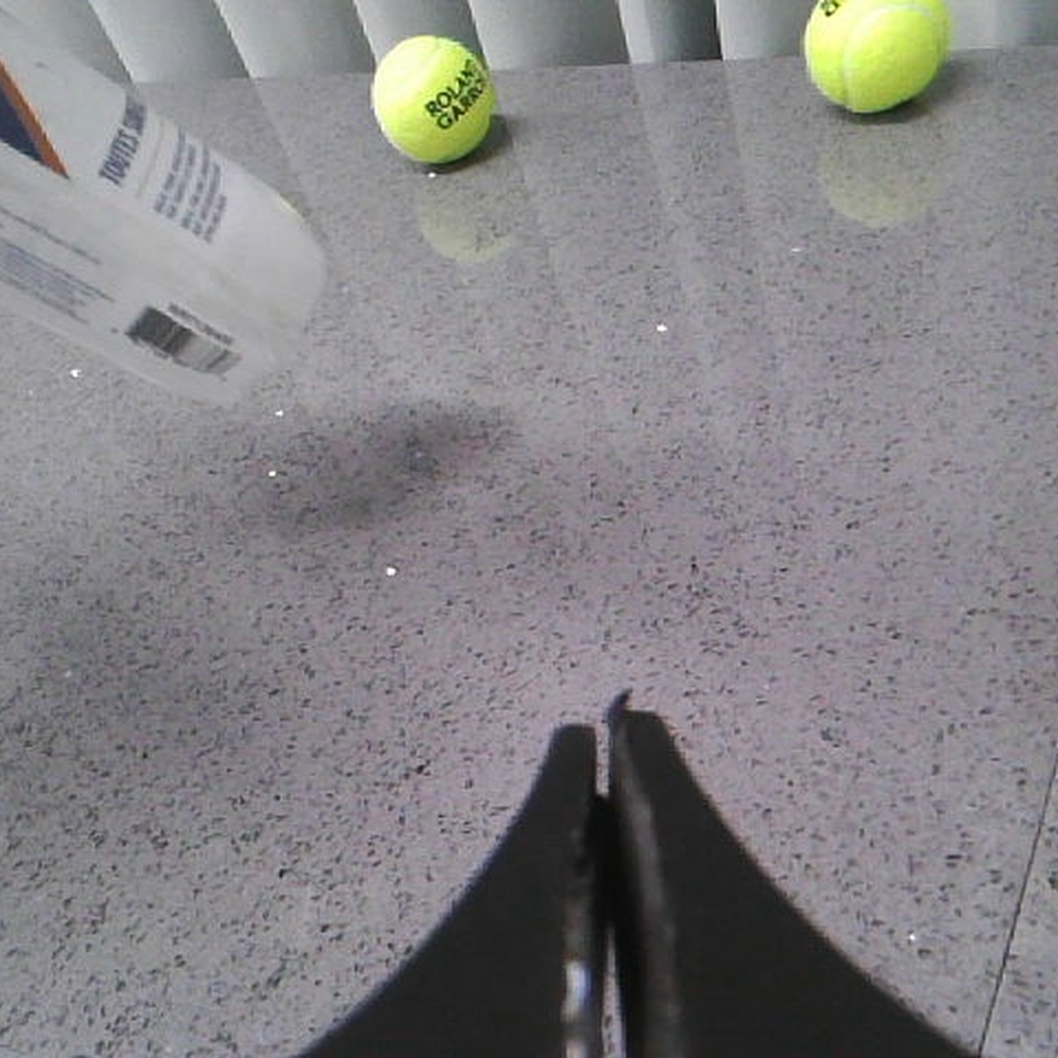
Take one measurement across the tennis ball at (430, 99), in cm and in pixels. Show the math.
Real size: about 6.5 cm
Edge pixels: (373, 99), (492, 99)
Apparent size = 492 - 373 = 119 px
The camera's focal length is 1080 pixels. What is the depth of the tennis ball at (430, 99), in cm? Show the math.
Distance = focal length * real size / apparent size = 1080 * 6.5 / 119 = 59.0 cm
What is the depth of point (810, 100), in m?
0.556
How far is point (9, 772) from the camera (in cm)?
35.1
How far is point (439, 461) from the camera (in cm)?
41.4
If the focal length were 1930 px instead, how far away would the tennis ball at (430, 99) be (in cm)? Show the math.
Distance = focal length * real size / apparent size = 1930 * 6.5 / 119 = 105.4 cm
